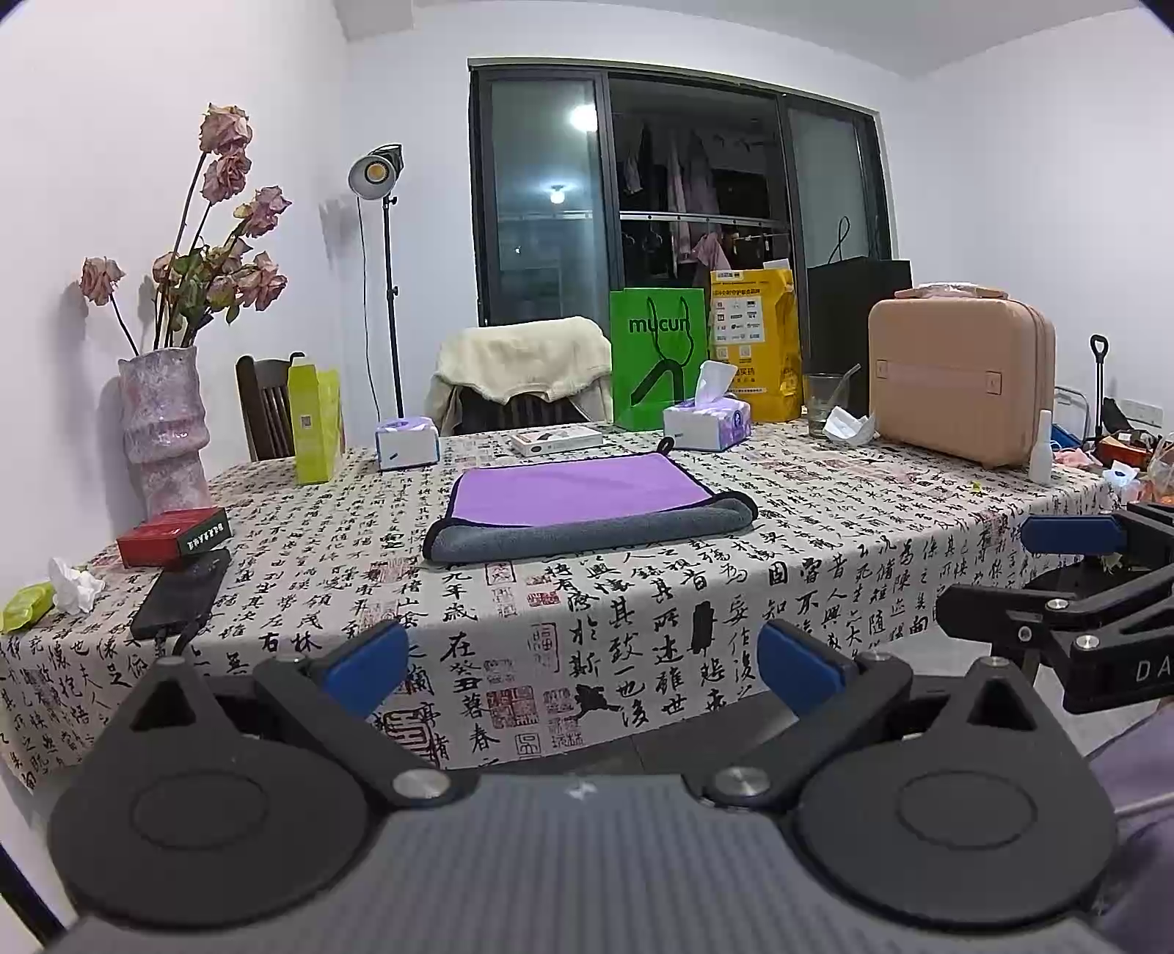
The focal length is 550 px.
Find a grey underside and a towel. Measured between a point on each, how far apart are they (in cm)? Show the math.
Grey underside: pixel (458, 544), depth ≈ 44.5 cm
Towel: pixel (556, 359), depth ≈ 179.9 cm
Gap across the image ≈ 48.0 cm
Depth gap = 179.9 − 44.5 = 135.4 cm
Total distance = √(gap across the image² + depth gap²) = √(48.0² + 135.4²) = 143.7 cm
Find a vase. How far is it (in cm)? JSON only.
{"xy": [165, 432], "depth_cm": 56.8}
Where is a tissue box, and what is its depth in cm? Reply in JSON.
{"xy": [405, 442], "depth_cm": 81.8}
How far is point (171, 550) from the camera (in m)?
0.444
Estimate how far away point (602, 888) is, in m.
0.043
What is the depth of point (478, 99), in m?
2.051
